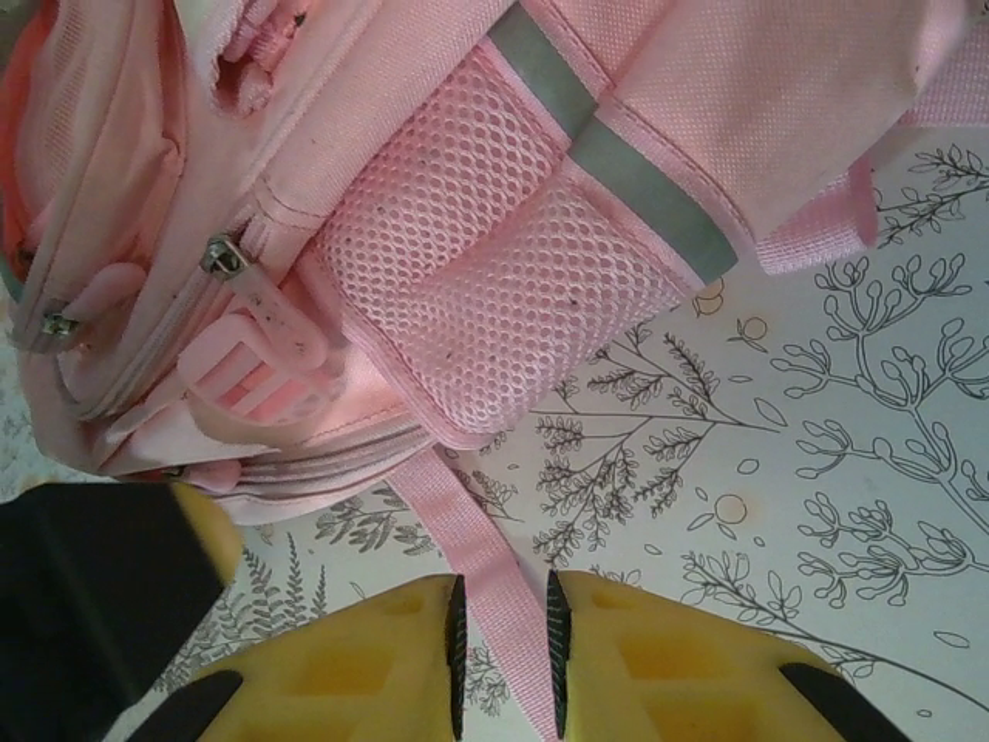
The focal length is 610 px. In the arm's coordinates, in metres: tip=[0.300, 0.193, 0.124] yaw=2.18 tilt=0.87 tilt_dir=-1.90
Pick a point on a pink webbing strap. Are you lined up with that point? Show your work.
Pink webbing strap: at (465, 534)
Going straight down, the gripper lands at: (712, 551)
Offset right in the picture ≈ -0.091 m
Offset up in the picture ≈ 0.005 m
Picture right, in the arm's axes = (cos(yaw), sin(yaw)) = (cos(2.18), sin(2.18)) = (-0.572, 0.820)
Picture up, in the arm's axes = (-sin(yaw), cos(yaw)) = (-0.820, -0.572)
Move = offset right · picture right + offset up · picture up = -0.091 · (-0.572, 0.820) + 0.005 · (-0.820, -0.572) = (0.048, -0.077) m
New position = tip + move = (0.300, 0.193) + (0.048, -0.077) = (0.348, 0.116) m
Length of the move = √(0.048² + (-0.077)²) = 0.091 m
Lined up (within 0.02 m)? 0.091 ≥ 0.02, so no
